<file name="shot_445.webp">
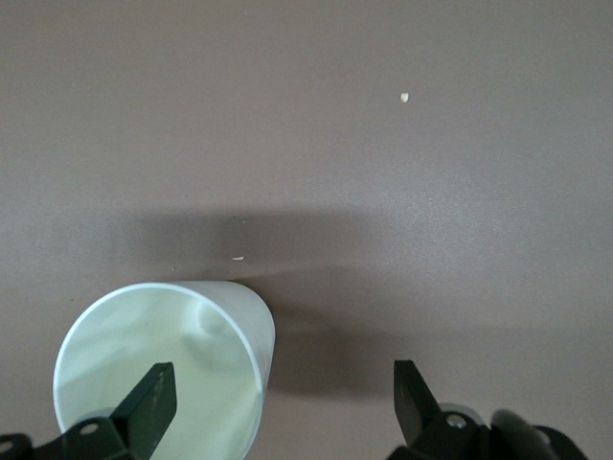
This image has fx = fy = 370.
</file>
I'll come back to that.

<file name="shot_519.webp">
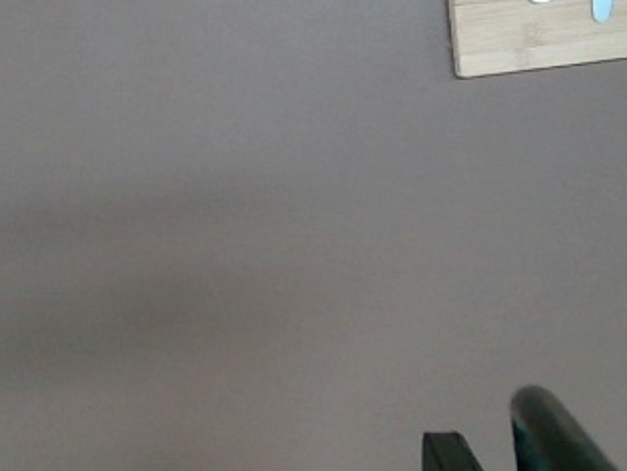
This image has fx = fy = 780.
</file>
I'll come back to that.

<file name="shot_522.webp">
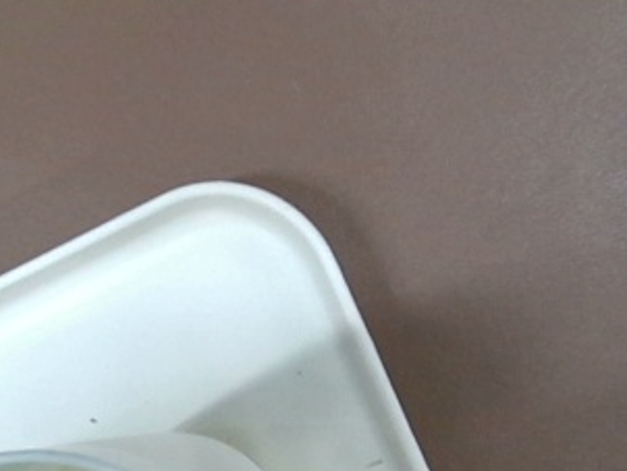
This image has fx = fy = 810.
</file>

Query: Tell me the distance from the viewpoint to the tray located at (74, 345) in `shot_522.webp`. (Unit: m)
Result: The camera is 0.222 metres from the tray located at (74, 345) in `shot_522.webp`.
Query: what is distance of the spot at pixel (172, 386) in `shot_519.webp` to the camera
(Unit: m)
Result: Estimated at 0.656 metres.
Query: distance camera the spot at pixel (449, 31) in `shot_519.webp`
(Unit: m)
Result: It's 0.605 metres away.
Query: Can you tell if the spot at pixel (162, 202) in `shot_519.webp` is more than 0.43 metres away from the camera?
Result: yes
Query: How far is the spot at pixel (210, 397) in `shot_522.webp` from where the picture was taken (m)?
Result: Its depth is about 0.214 metres.
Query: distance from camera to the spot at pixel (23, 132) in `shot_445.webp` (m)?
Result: About 0.221 metres.
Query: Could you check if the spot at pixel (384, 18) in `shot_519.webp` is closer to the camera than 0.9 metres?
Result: yes
